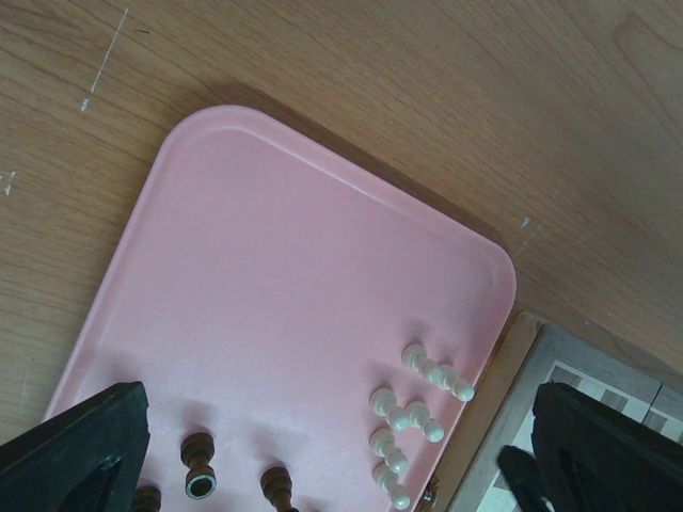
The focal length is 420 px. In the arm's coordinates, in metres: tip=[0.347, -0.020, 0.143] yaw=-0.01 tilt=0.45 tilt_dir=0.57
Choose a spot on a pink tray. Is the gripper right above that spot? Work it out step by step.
Pink tray: at (273, 277)
Going straight down, the gripper lands at: (246, 281)
Offset right in the picture ~ 0.014 m
Offset up in the picture ~ 0.000 m
Picture right, in the arm's axes = (cos(yaw), sin(yaw)) = (cos(-0.01), sin(-0.01)) = (1.000, -0.010)
Picture up, in the arm's axes = (-sin(yaw), cos(yaw)) = (0.010, 1.000)
Move = offset right * picture right + offset up * picture up = 0.014 * (1.000, -0.010) + 0.000 * (0.010, 1.000) = (0.014, 0.000) m
New position = tip + move = (0.347, -0.020) + (0.014, 0.000) = (0.361, -0.020) m
Length of the move = sqrt(0.014**2 + 0.000**2) = 0.014 m
Lined up (within 0.02 m)? 0.014 < 0.02, so yes
